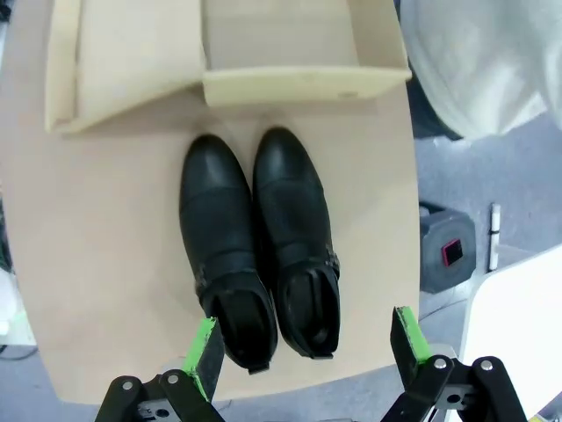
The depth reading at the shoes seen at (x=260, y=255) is 33 centimeters.
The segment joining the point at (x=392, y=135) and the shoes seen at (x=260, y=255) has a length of 25 centimeters.
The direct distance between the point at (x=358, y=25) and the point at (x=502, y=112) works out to 27 centimeters.
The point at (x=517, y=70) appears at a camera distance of 32 centimeters.
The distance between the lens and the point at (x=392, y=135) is 41 centimeters.
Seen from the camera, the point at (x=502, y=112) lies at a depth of 40 centimeters.
